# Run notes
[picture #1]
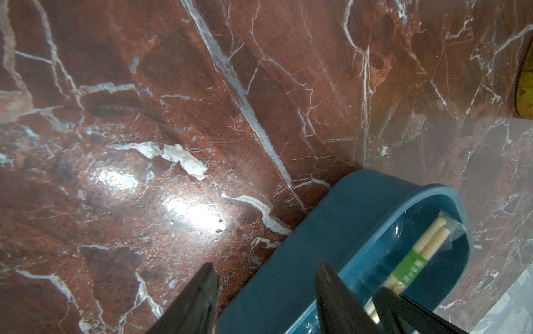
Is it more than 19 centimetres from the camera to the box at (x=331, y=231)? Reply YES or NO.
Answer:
NO
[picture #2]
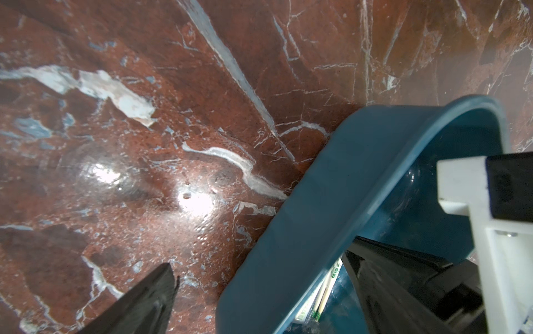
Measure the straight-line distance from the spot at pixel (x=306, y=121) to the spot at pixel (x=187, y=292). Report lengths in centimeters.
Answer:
15.2
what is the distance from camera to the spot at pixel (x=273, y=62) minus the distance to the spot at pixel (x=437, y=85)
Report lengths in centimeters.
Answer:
-6.0
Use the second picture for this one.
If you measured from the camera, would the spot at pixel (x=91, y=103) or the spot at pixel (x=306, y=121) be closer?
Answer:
spot at pixel (x=91, y=103)
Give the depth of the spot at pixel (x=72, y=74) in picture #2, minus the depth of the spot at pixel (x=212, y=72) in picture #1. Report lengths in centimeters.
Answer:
-3.4
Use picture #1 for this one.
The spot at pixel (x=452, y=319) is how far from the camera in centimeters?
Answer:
44.0
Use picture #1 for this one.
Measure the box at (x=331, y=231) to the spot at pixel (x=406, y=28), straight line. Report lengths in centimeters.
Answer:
16.2
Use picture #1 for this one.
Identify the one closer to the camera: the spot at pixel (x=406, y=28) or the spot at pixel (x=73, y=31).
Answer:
spot at pixel (x=73, y=31)
